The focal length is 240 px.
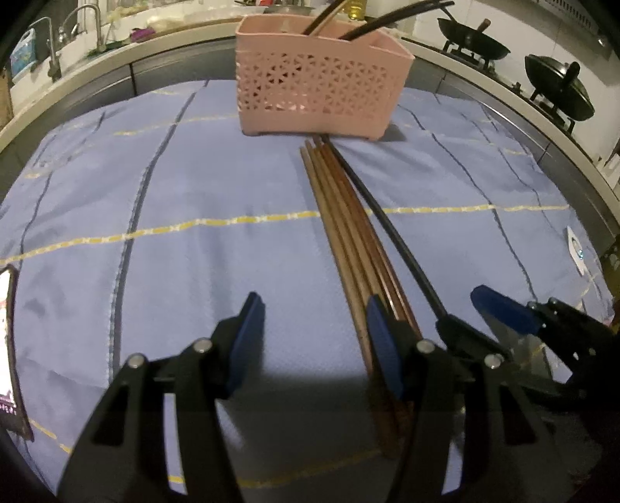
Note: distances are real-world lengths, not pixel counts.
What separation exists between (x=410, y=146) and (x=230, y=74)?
544mm

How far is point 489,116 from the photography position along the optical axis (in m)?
0.44

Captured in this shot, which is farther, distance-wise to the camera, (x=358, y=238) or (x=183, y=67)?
(x=183, y=67)

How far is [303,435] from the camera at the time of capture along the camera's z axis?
0.295 feet

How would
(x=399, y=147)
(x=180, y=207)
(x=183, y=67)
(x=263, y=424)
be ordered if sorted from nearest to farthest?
(x=263, y=424) < (x=180, y=207) < (x=399, y=147) < (x=183, y=67)

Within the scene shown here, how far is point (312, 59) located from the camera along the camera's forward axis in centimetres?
15.4

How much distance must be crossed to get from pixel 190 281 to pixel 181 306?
0.051 feet

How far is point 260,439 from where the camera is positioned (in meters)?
0.09

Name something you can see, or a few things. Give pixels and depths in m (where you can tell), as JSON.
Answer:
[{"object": "pink perforated utensil basket", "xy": [321, 81], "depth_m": 0.173}, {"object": "blue checked cloth", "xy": [193, 193], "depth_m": 0.158}, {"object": "stove", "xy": [462, 57]}, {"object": "single black chopstick", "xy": [391, 228], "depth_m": 0.165}, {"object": "phone", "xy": [9, 348]}]

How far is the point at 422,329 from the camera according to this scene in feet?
0.43

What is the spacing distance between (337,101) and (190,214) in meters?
0.16

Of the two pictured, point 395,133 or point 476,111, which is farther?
point 476,111

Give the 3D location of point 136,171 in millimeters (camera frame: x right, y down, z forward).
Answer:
(-157, -65, 162)

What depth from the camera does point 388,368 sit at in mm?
81

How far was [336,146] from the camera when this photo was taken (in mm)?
216

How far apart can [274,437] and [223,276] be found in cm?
9.1

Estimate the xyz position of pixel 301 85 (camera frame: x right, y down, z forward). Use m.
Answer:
(-0.010, -0.138, 0.175)

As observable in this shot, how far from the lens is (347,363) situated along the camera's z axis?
0.375 ft
